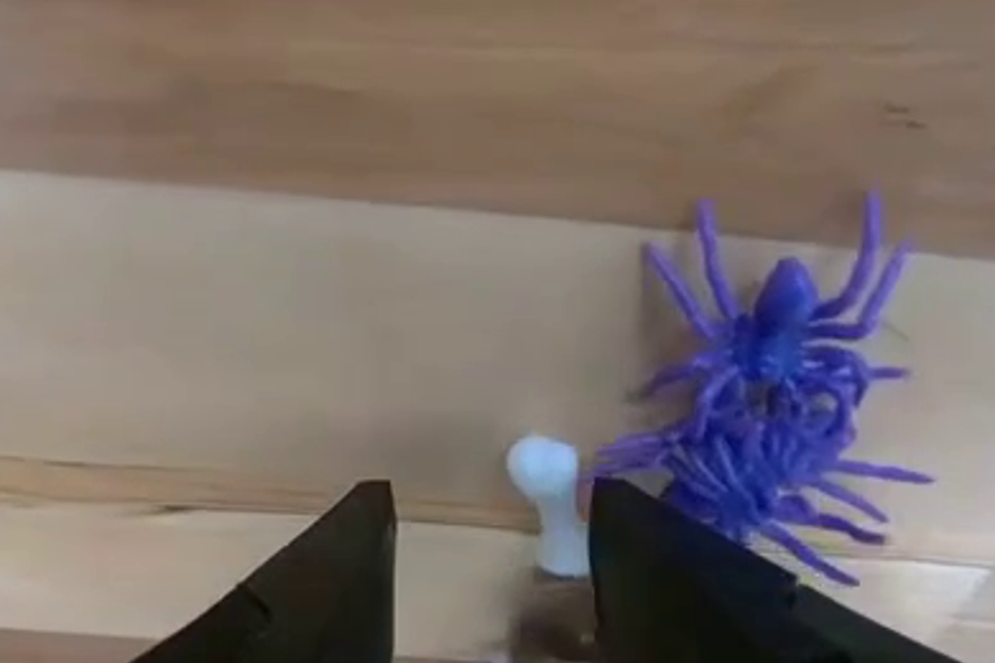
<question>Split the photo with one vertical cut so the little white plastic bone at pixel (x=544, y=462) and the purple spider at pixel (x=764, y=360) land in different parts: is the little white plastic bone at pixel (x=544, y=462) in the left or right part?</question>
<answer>left</answer>
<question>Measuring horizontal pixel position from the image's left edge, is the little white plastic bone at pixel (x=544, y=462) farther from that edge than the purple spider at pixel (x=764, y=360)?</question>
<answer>no</answer>
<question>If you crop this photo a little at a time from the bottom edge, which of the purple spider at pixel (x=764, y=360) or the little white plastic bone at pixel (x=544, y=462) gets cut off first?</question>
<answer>the little white plastic bone</answer>
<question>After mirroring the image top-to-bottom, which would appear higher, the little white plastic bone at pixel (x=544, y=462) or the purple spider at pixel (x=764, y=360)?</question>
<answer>the little white plastic bone</answer>
